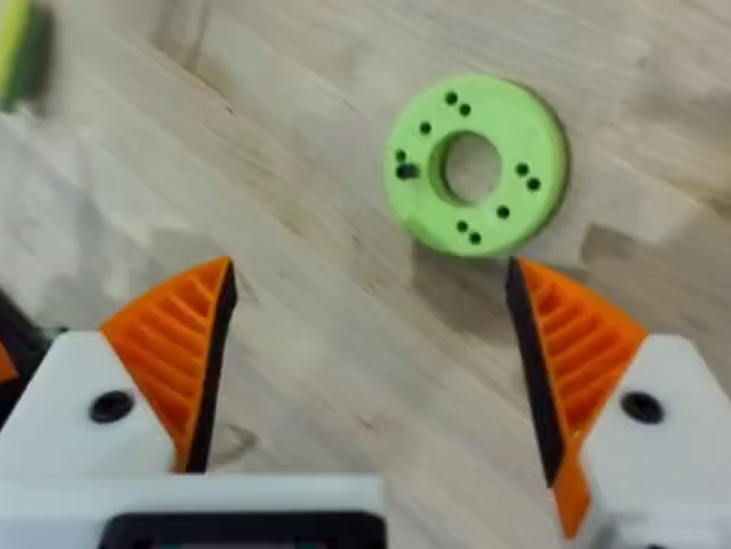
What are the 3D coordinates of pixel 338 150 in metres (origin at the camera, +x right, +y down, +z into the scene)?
(-0.016, -0.074, 0.329)

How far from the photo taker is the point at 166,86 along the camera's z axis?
0.39 meters

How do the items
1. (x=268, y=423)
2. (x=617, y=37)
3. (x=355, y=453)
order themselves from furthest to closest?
(x=268, y=423) > (x=355, y=453) > (x=617, y=37)

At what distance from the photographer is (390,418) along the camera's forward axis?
339mm

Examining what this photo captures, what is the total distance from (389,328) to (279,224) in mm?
98

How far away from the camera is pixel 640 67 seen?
24.5cm

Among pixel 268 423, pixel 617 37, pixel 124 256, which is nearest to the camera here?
pixel 617 37

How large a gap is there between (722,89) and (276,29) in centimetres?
24.2

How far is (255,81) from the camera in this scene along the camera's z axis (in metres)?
0.35

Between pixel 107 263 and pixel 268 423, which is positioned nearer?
pixel 268 423

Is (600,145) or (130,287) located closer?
(600,145)

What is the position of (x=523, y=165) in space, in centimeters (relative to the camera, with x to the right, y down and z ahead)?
(7.5, -5.2, 26.4)

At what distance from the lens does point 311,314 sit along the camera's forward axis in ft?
1.17

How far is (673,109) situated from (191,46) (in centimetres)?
29.7

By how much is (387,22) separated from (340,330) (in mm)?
181

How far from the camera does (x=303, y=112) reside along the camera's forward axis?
33.7 cm

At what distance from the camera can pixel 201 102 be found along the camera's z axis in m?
0.38

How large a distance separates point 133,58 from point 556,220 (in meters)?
0.32

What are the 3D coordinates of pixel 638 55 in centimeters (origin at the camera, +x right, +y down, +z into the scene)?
(12.1, -9.7, 24.4)

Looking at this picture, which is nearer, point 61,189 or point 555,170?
point 555,170

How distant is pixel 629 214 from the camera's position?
258mm

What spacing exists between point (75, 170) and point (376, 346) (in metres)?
0.30

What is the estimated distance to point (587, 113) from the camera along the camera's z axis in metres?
0.26
